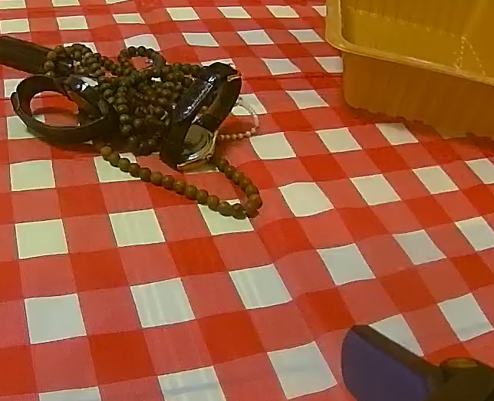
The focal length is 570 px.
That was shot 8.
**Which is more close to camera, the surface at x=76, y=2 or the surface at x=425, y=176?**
the surface at x=425, y=176

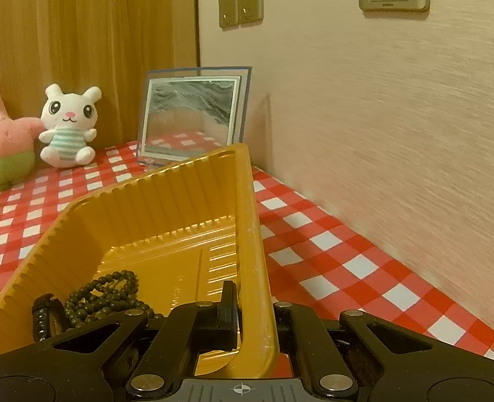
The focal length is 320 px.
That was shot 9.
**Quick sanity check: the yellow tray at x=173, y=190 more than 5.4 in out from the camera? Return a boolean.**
true

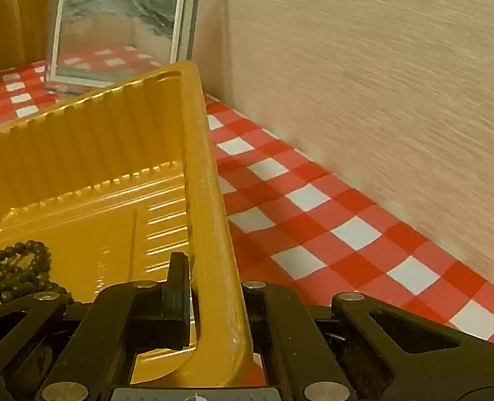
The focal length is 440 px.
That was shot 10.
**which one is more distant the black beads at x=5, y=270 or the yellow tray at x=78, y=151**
the yellow tray

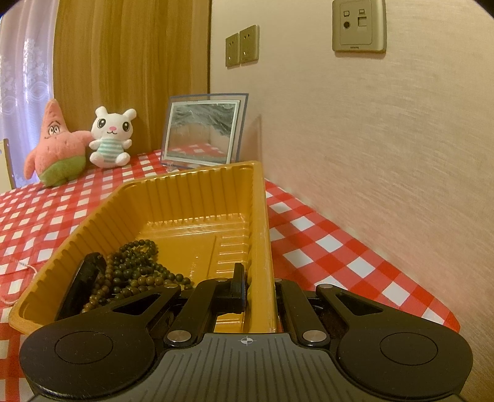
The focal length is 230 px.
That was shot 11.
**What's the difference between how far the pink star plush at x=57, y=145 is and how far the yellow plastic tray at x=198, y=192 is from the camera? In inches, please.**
approx. 5.6 in

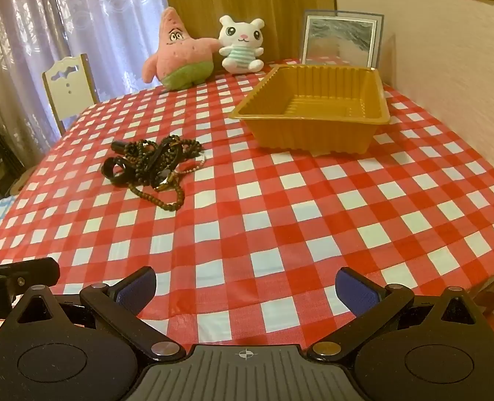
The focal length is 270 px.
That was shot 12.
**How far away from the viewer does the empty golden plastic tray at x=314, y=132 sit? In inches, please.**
approx. 13.3 in

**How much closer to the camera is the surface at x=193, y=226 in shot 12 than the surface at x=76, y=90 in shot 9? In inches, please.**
12.2 in

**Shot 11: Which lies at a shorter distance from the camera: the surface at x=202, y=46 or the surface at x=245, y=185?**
the surface at x=245, y=185

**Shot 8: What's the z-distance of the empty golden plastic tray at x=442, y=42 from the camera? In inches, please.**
approx. 23.0 in

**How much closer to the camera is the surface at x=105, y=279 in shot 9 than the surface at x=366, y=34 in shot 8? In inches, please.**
12.9 in

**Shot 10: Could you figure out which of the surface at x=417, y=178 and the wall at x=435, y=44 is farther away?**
the surface at x=417, y=178

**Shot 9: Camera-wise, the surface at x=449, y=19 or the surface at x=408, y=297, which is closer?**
the surface at x=449, y=19

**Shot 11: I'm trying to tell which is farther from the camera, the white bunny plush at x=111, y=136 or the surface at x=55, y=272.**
the white bunny plush at x=111, y=136

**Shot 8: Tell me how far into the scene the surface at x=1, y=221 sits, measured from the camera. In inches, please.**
approx. 11.7 in

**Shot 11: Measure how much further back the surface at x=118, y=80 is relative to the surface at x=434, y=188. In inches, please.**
approx. 13.2 in

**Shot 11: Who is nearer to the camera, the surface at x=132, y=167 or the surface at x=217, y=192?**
the surface at x=217, y=192

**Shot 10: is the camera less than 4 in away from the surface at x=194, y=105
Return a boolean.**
false

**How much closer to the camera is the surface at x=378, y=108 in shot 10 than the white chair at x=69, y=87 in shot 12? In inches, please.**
39.9 in

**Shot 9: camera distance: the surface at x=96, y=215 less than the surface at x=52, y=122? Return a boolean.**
true

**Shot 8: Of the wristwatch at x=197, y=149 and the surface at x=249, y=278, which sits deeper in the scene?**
the wristwatch at x=197, y=149

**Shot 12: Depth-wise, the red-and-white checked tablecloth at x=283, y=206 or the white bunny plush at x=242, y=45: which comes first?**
the red-and-white checked tablecloth

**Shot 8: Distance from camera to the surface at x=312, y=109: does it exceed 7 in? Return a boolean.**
true

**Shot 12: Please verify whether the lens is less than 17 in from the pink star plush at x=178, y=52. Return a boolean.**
false

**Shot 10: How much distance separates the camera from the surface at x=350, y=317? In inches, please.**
approx. 3.2 in

